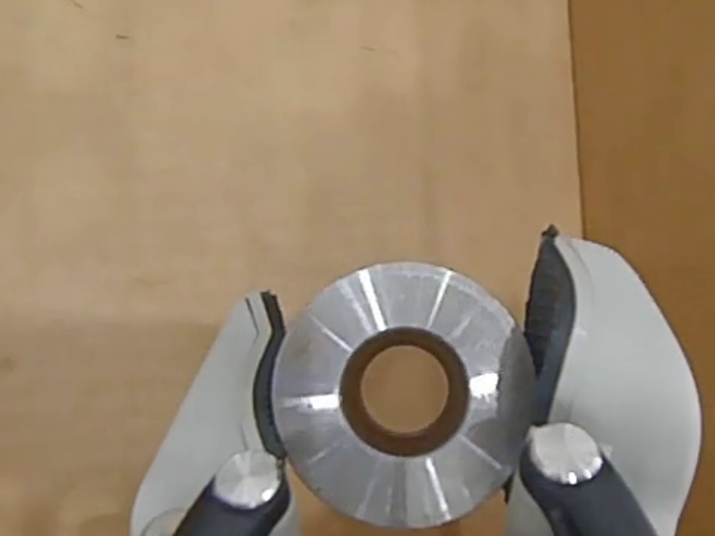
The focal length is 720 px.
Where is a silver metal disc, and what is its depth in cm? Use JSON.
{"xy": [432, 475], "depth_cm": 11.0}
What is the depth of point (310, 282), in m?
0.183
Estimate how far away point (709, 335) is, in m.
0.154
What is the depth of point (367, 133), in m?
0.188
